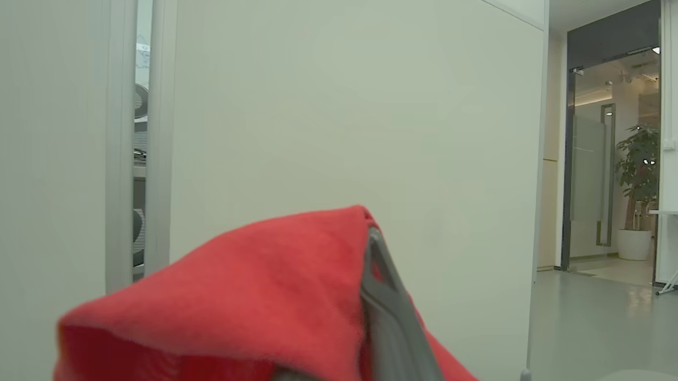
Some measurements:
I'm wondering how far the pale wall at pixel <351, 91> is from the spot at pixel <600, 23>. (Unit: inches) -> 141 in
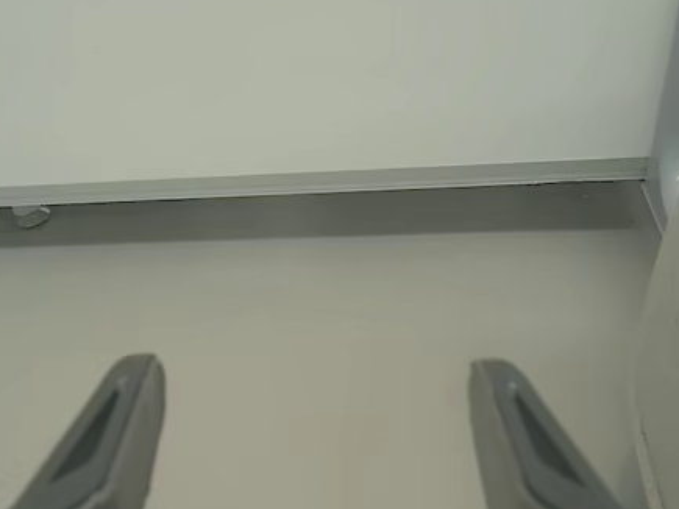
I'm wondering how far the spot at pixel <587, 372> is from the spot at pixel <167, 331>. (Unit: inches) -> 13 in
